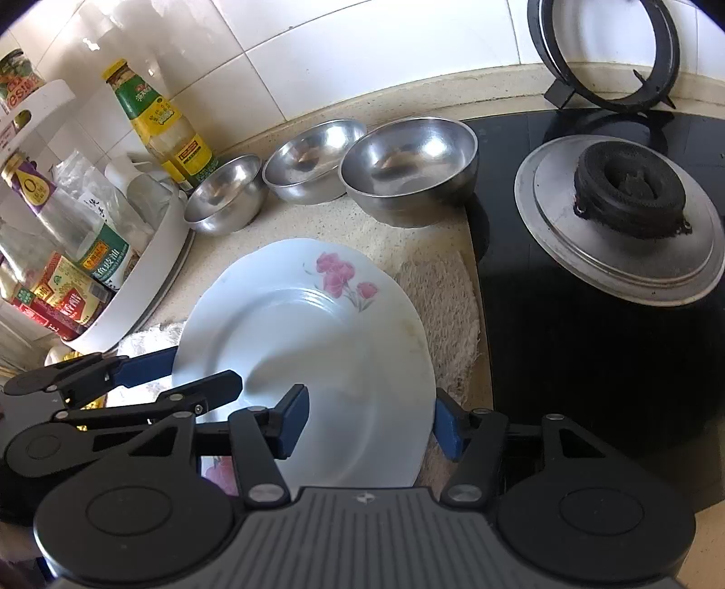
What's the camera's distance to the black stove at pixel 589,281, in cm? It's roughly 18.3cm from the lens.
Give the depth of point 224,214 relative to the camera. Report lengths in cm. Depth: 31.6cm.
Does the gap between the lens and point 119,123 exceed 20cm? Yes.
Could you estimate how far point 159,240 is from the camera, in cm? Depth: 33.9cm.
